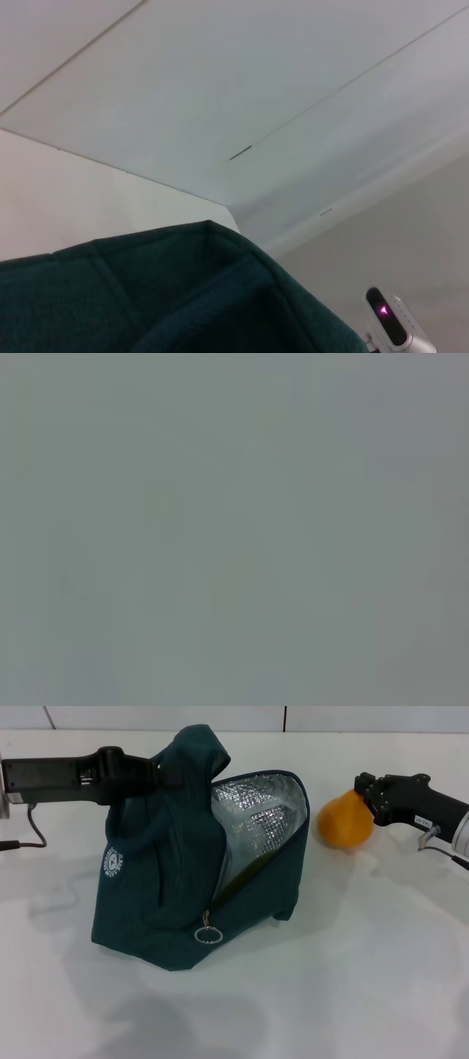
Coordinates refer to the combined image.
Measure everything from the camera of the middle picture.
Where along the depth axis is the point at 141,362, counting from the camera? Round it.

About 44 cm

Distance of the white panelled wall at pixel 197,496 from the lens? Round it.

About 44 cm

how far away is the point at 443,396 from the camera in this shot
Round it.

About 37 cm

